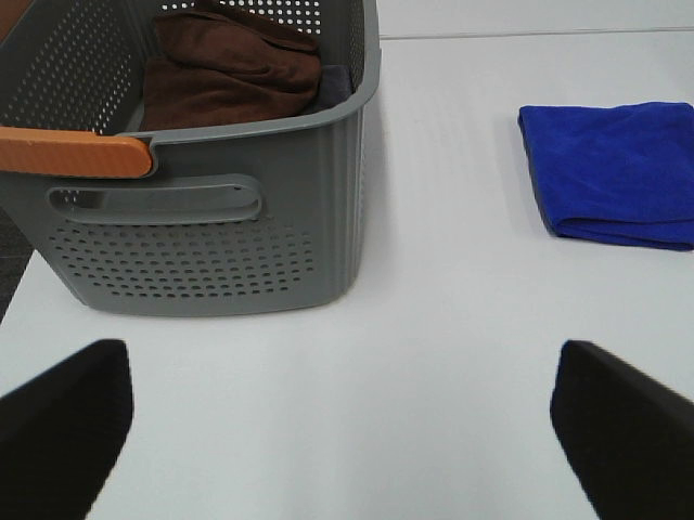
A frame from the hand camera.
Is the surface at <611, 248> nearer to the camera than the orange handle near <71, 152>, or the other way round?
Answer: the orange handle near <71, 152>
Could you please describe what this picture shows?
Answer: A grey plastic basket with brown and dark cloth inside stands on a white surface, with a folded blue cloth to its right and two dark gripper fingers at the lower edges.
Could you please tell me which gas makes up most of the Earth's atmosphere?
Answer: Nitrogen
Would the surface at <132, 122> be more than 130 cm from the camera in this shot?
Answer: no
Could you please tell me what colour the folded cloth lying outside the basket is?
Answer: Dark blue
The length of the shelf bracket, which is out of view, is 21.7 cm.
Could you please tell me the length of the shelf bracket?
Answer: The shelf bracket is 21.7 cm long.
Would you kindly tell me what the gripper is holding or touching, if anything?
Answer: The gripper doesn't appear to be holding or touching anything.
Tell me the distance between the orange handle near <71, 152> and the surface at <154, 504>.
Answer: 22.0 cm
